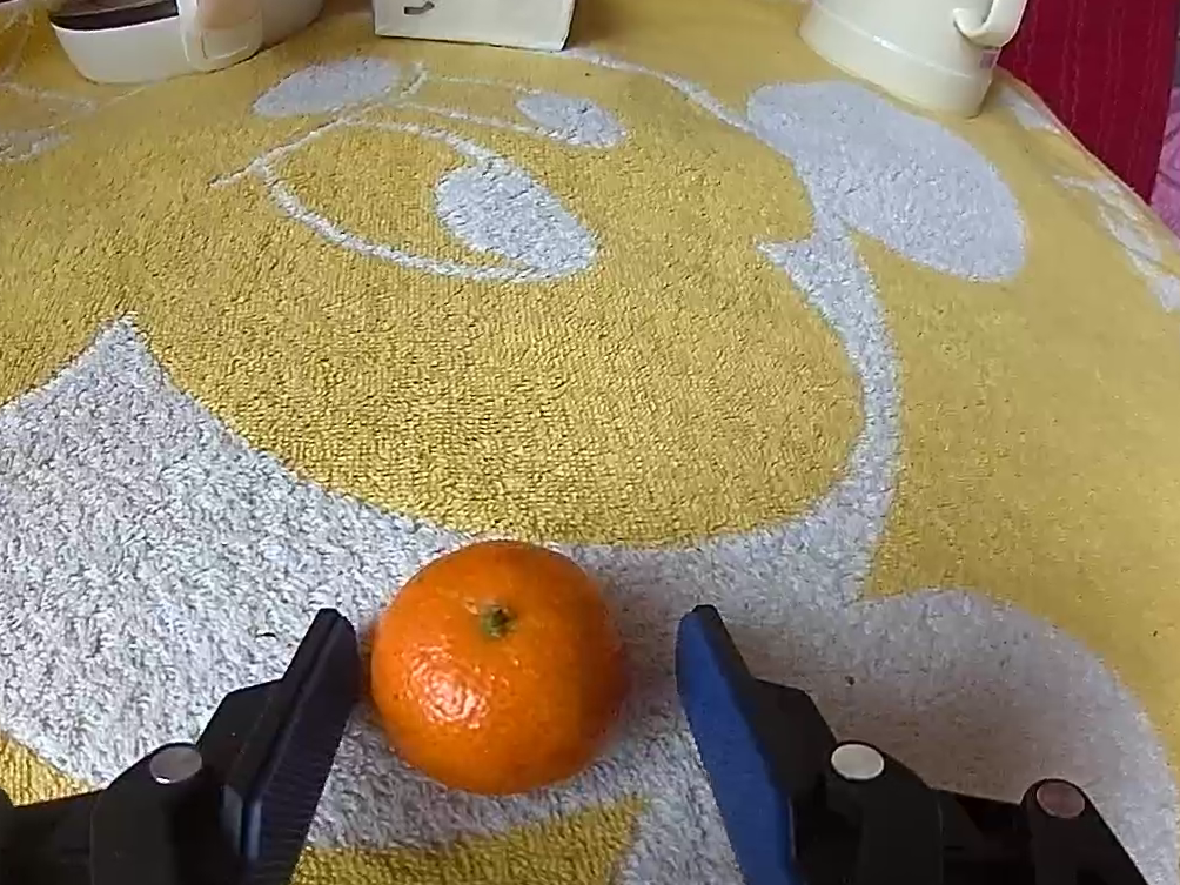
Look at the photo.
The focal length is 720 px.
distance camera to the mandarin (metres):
0.093
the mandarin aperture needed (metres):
0.038
